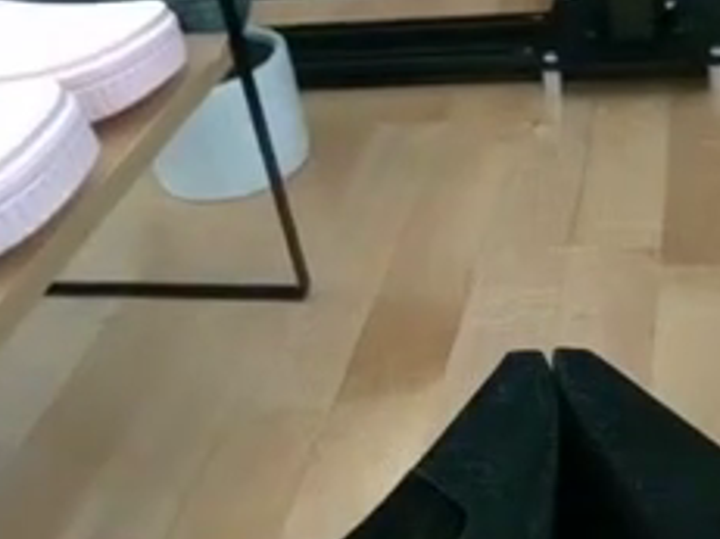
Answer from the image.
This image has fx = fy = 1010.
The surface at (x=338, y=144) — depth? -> 67.3cm
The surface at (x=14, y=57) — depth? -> 39.0cm
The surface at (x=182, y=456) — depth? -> 46.3cm
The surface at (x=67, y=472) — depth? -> 46.8cm
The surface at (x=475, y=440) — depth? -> 8.0cm
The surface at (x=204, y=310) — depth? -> 55.0cm
